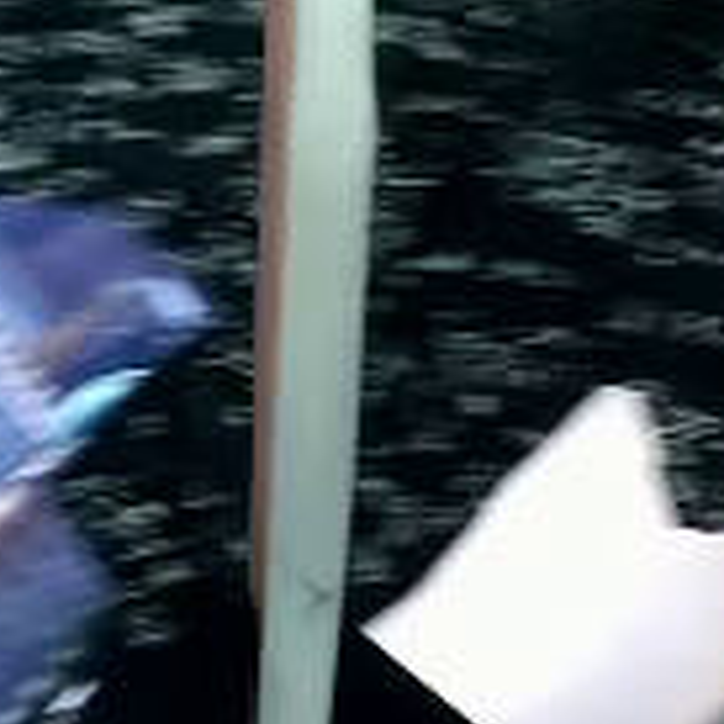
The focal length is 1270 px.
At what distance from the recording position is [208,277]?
0.376 meters

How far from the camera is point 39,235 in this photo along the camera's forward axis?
372mm

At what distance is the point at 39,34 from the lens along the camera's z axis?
38.0cm

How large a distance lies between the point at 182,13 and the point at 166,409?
122 millimetres

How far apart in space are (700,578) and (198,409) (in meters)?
0.156

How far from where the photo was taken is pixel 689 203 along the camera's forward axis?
39.9 centimetres

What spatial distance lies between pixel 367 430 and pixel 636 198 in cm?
11.0

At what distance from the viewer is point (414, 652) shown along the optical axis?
36.4 centimetres

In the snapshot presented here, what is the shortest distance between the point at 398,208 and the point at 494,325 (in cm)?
4.5

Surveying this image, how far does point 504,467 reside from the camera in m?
0.378

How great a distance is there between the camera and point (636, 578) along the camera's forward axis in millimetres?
378

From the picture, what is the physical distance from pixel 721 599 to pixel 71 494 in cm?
19.3

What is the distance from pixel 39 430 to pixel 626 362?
0.576 feet

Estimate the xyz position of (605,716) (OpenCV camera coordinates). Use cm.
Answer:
(7.0, 10.3, 37.0)

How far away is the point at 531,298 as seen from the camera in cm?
38.9

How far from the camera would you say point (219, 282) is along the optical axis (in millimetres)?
376

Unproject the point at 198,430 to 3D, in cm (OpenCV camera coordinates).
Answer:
(-4.7, 2.0, 36.6)

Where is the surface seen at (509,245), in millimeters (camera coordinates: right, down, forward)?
(44, -35, 390)
